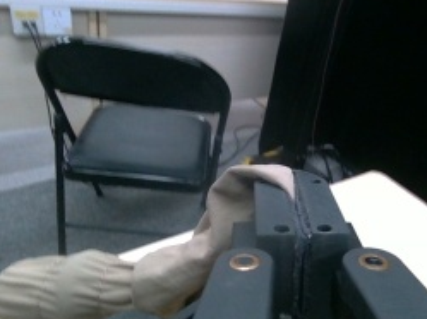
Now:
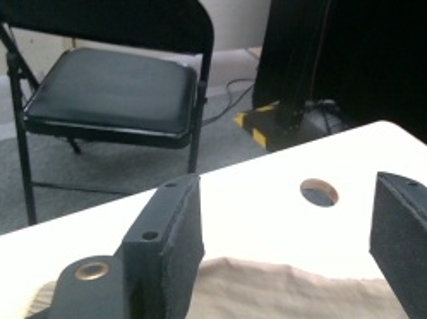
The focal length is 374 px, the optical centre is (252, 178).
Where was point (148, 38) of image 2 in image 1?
[175, 102]
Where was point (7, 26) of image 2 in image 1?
[58, 92]
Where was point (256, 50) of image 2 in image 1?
[262, 100]
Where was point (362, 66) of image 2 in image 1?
[358, 115]
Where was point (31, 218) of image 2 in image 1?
[62, 255]
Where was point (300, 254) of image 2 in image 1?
hidden
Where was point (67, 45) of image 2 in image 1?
[96, 101]
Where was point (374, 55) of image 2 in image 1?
[369, 106]
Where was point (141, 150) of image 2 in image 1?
[157, 192]
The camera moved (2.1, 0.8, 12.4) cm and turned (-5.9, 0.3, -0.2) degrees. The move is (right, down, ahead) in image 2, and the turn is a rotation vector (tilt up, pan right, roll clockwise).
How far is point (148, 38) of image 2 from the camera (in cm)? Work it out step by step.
Same point in image 1: (175, 102)
Lens distortion: small
Without the rotation = (175, 102) rotated by (5.9, -0.3, 0.2) degrees = (171, 60)
Shift in x = 171 − 148 = 23 px
Pixels from centre = 171 − 252 = -81 px
Depth = (focal length × move right − pixels from centre × move ahead) / shift = (374 × 2.1 − (-81) × 12.4) / 23 = (785.4 − (-1004.4)) / 23 = 1789.8 / 23 = 77.8 cm
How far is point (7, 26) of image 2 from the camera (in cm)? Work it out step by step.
Same point in image 1: (58, 92)
Lens distortion: small
Without the rotation = (58, 92) rotated by (5.9, -0.3, 0.2) degrees = (50, 49)
Shift in x = 50 − 7 = 43 px
Pixels from centre = 50 − 252 = -202 px
Depth = (focal length × move right − pixels from centre × move ahead) / shift = (374 × 2.1 − (-202) × 12.4) / 43 = (785.4 − (-2504.8)) / 43 = 3290.2 / 43 = 76.5 cm
